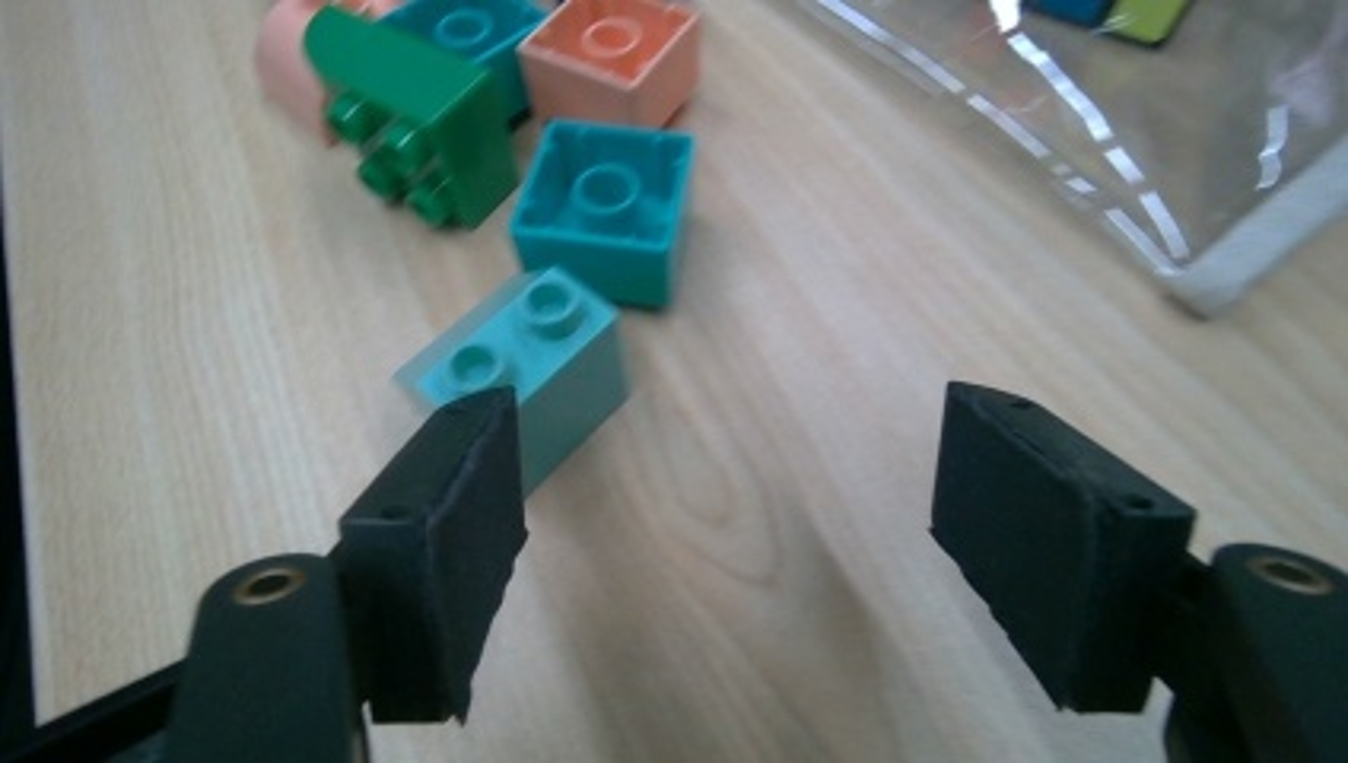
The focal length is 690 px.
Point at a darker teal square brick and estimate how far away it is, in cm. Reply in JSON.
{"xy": [605, 208], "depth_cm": 13.5}
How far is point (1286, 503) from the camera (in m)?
0.129
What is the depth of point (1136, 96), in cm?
18.2
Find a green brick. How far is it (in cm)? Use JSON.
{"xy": [408, 112], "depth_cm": 13.9}
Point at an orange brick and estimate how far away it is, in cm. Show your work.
Location: (612, 55)
Opposite edges: (522, 63), (697, 63)
Size in the image = 697 - 522 = 175 px
Real size ~ 4.2 cm
Depth = focal length * real size / size in the image = 690 * 4.2 / 175 = 16.6 cm
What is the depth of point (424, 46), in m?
0.149
